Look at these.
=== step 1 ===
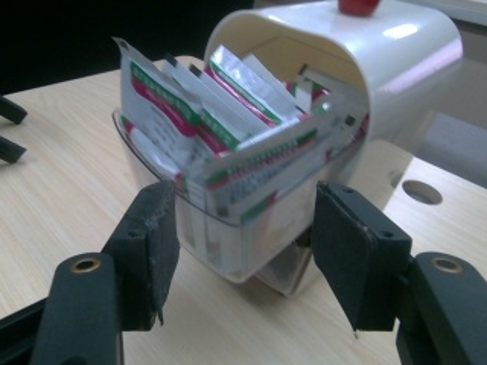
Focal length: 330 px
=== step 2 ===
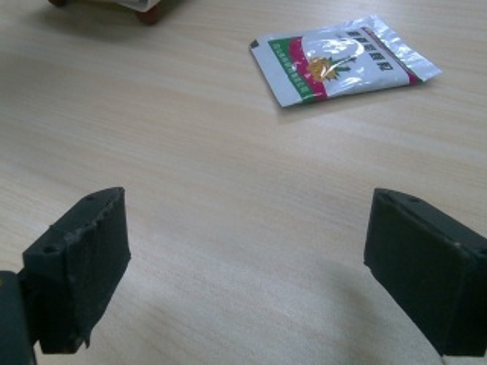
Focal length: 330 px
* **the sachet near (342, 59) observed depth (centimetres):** 18.1
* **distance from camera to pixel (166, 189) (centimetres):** 14.0
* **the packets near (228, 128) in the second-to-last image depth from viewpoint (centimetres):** 15.9
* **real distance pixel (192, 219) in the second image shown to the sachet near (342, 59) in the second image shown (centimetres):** 12.0
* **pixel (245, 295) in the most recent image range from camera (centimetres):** 11.3
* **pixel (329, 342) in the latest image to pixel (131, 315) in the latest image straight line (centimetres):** 6.4
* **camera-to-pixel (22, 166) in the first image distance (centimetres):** 36.2
